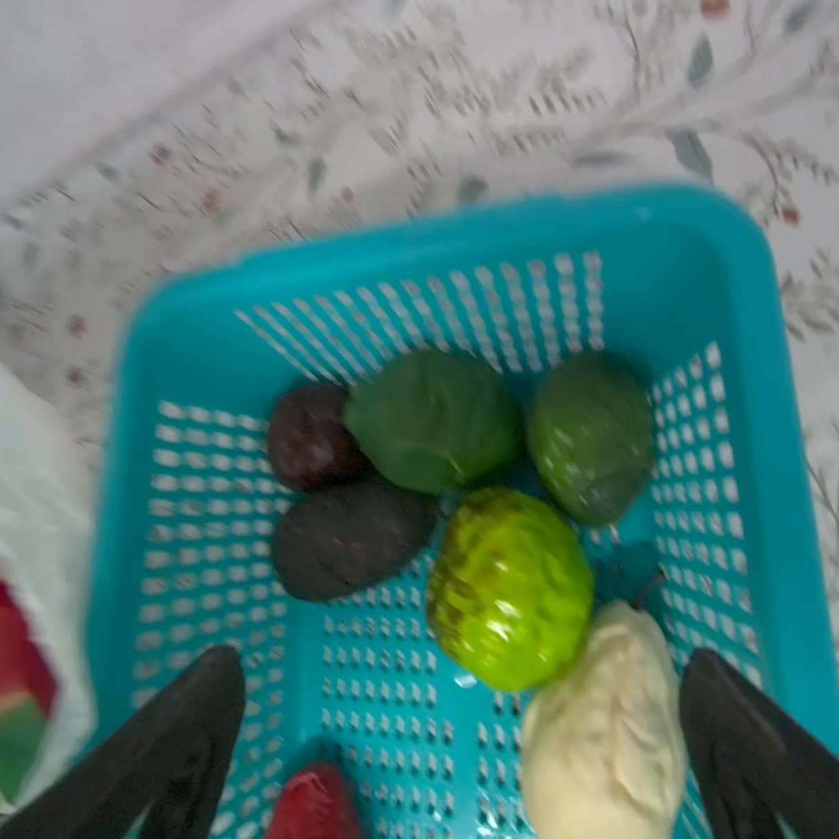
Relative to the teal basket at (637, 272), where is the green fruit at (512, 578) along the camera's left/right, up/down and forward/back axes? I need it in cm. Round it.
5 cm to the left / 11 cm down / 0 cm forward
Is the green fruit at (512, 578) narrow enough for a parallel gripper with a 9 cm stroke? (Y/N)
Y
